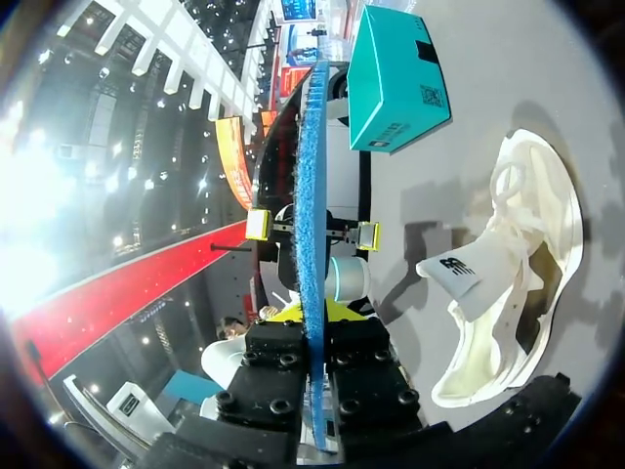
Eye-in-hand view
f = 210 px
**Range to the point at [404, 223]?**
Roughly 21.7 in

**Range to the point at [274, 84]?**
Roughly 214.1 in

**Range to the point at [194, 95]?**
Roughly 170.8 in

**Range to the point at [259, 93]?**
Roughly 216.8 in

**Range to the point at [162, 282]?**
Roughly 149.2 in

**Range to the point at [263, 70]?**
Roughly 212.1 in

